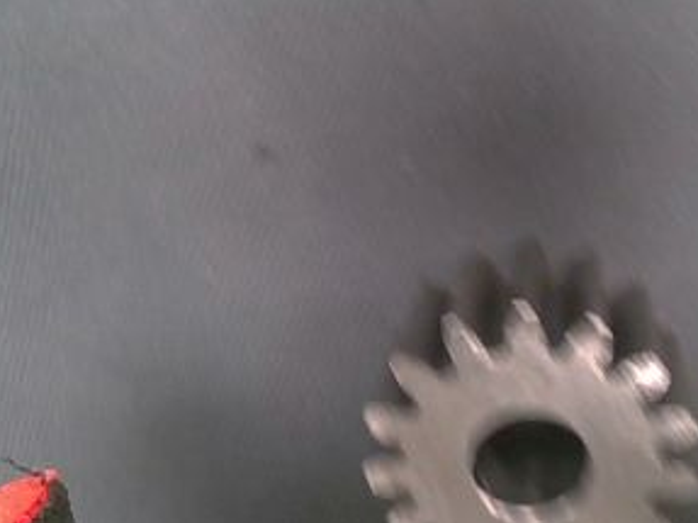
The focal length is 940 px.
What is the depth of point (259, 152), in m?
0.128
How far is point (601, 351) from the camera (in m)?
0.110
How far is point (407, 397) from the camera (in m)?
0.121
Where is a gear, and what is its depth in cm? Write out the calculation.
Pixel: (531, 436)
Edges: (371, 483), (670, 389)
Size in pixels = √((670 - 371)² + (483 - 389)²) = 313 px
True size ≈ 4.0 cm
Distance from the camera = focal length × true size / size in pixels = 940 × 4.0 / 313 = 12.0 cm
